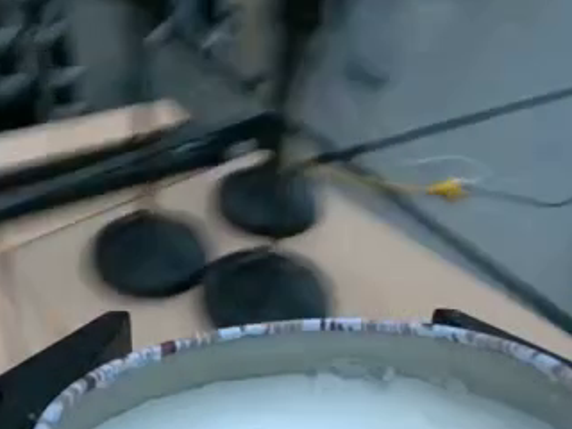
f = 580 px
**Question:** the depth at point <467, 15>? Tell me briefly.
**Answer:** Looks like 4.13 m.

**Question:** Please compare point <465, 65> and point <501, 424> and say which is nearer to the camera. Tell me briefly.
**Answer:** Should be point <501, 424>.

**Question:** Is it more than 0.2 m from the camera to point <25, 408>?
**Answer:** No

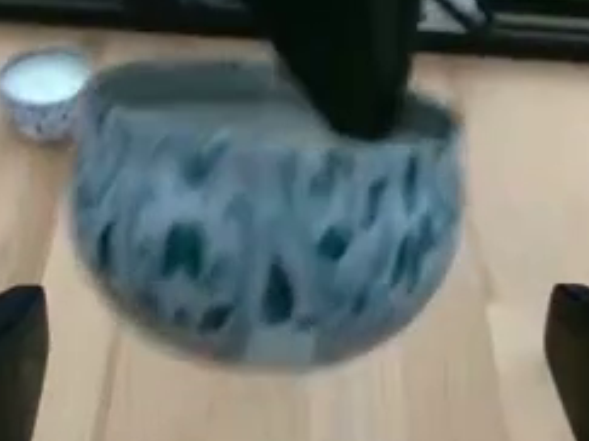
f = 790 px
**Question:** the depth at point <161, 323>? Tell me briefly.
**Answer:** Looks like 0.11 m.

**Question:** Please compare point <330, 204> and point <485, 330> and say which is nearer to the camera. Tell me briefly.
**Answer:** Should be point <330, 204>.

**Question:** Is it more than 0.3 m from the camera to point <432, 224>?
**Answer:** No

